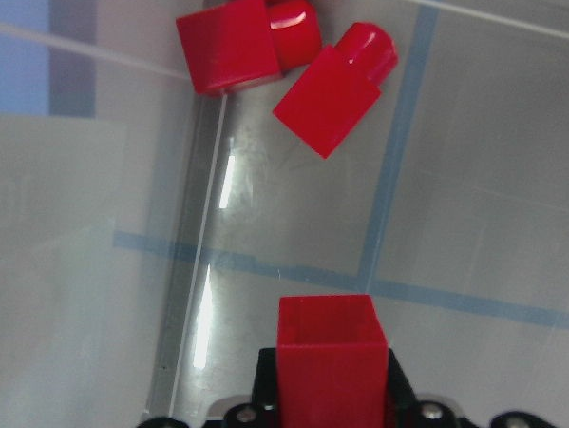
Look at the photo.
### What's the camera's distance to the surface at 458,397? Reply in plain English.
Its depth is about 253 mm.

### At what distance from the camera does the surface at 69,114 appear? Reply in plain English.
About 127 mm.

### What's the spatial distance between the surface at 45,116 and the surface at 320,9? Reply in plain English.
Somewhere around 141 mm.

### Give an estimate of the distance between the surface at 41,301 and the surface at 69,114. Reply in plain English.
56 mm or so.

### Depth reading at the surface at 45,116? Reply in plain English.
About 117 mm.

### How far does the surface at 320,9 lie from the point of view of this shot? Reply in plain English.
The surface at 320,9 sits about 209 mm away.

